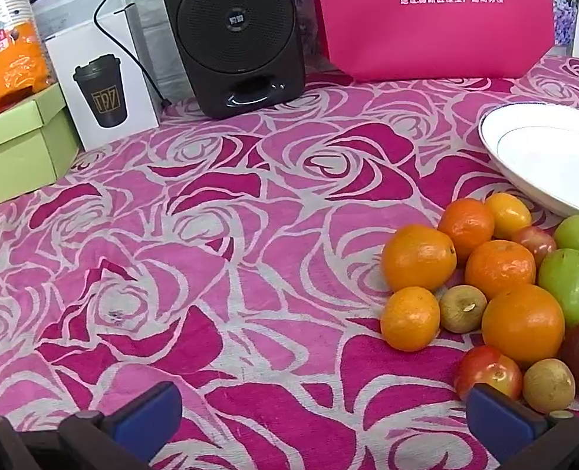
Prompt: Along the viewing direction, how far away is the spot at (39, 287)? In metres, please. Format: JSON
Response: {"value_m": 0.282}

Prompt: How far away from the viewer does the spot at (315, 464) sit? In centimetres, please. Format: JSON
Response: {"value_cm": 16.7}

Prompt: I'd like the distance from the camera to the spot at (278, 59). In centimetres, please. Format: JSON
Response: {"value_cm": 43.3}

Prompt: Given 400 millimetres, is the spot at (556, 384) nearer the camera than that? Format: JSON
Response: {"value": true}

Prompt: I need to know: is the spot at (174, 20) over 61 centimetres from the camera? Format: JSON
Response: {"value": false}

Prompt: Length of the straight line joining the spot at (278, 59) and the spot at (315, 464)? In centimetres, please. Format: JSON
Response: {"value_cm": 38.7}

